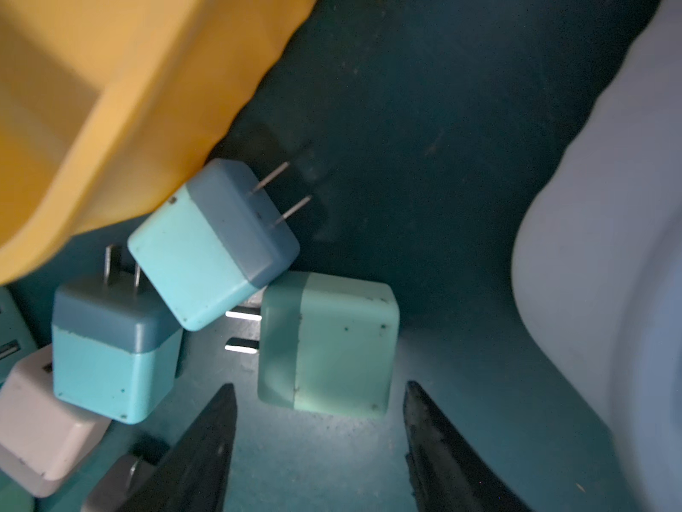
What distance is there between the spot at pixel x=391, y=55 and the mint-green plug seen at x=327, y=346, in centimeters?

Roughly 9.6 cm.

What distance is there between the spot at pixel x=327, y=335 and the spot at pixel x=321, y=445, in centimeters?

Roughly 6.8 cm.

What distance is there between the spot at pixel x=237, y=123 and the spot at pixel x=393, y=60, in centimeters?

Roughly 6.1 cm.

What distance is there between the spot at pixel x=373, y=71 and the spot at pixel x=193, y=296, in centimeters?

Roughly 9.6 cm.

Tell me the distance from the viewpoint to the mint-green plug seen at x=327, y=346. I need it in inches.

Looks like 3.7 in.

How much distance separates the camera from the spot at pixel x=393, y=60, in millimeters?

Estimated at 101 mm.

